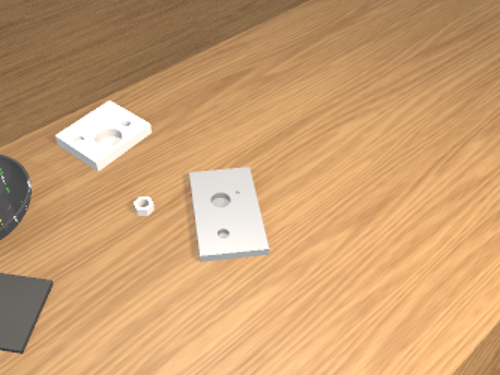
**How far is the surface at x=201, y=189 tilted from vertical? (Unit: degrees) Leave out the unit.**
90

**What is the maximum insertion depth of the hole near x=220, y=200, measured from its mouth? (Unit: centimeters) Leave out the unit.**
1.1

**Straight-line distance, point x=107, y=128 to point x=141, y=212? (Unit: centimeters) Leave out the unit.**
18.6

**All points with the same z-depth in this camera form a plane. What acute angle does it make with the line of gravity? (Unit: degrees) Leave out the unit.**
47

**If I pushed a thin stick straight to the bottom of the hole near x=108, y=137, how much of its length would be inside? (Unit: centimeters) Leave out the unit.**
1.7

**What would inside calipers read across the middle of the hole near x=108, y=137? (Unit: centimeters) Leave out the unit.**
4.5

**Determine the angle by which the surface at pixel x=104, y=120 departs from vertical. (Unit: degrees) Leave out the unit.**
89

